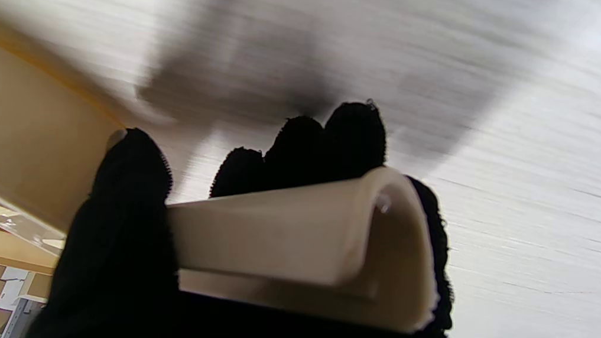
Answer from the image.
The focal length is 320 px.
- Give the depth of the point at [517, 122] relative to the camera. (in cm) Just the number.
= 10.6
- Answer this for the image: the point at [271, 41] closer to the camera than the point at [198, 132]? Return a boolean.
= True
- Tell me how far into the scene the point at [194, 161] sits, measured from the camera. (in cm) Just the number.
= 15.2
- Tell me the distance from the viewpoint to the point at [281, 107]. (in cm) Just the number.
= 11.3
- Give me the direct distance from the point at [517, 122] to the point at [16, 100]. (in cm) Just the number.
= 15.7
- Estimate the distance from the camera to the point at [16, 100]. (in cm) Just the number.
= 9.5
- Estimate how far from the lens the point at [463, 89] is. (in cm) Just the number.
= 9.7
